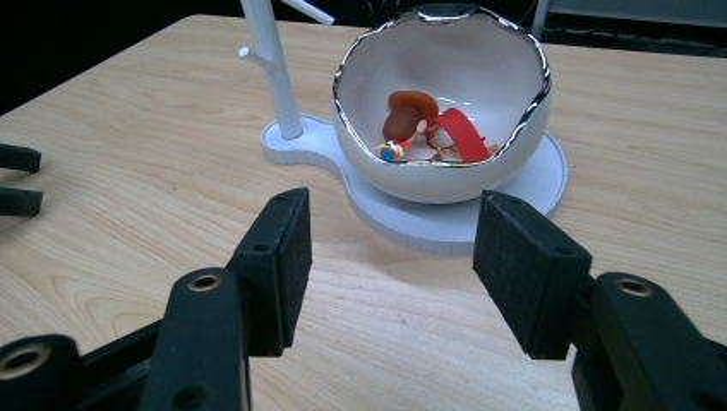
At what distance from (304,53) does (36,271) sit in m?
0.366

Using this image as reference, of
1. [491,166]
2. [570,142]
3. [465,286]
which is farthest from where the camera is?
[570,142]

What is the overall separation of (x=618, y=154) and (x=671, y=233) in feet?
0.262

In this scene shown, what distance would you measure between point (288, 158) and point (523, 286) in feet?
0.895

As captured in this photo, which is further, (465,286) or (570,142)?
(570,142)

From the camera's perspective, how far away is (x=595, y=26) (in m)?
1.671

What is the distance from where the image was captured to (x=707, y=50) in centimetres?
152.0

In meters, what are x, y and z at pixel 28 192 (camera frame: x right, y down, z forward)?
(-0.283, -0.011, 0.313)

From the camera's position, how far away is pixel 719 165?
0.898 ft

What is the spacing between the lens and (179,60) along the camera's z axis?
1.704ft

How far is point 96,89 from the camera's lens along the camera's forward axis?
0.486 metres

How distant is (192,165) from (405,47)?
8.62 inches

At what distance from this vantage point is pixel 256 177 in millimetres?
325

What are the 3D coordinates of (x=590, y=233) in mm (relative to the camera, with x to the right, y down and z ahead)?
(150, 19, 245)

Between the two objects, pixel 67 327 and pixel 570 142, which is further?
pixel 570 142

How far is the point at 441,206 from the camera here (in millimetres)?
259

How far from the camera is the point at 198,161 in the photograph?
0.351m
